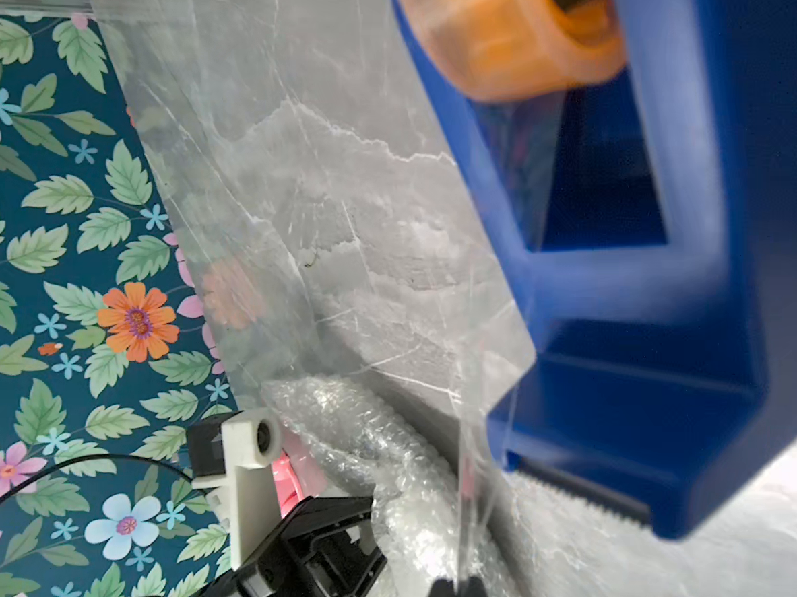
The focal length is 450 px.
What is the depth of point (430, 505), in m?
0.239
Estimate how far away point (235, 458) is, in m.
0.286
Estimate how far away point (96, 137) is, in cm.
60.7
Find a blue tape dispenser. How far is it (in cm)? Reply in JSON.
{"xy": [759, 289], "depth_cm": 7.2}
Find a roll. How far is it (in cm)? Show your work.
Position in the image: (513, 28)
Edge pixels: (411, 27), (620, 27)
Apparent span = 620 − 411 = 209 px
Physical span ≈ 3.1 cm
Distance = focal length × physical span / apparent span = 450 × 3.1 / 209 = 6.7 cm
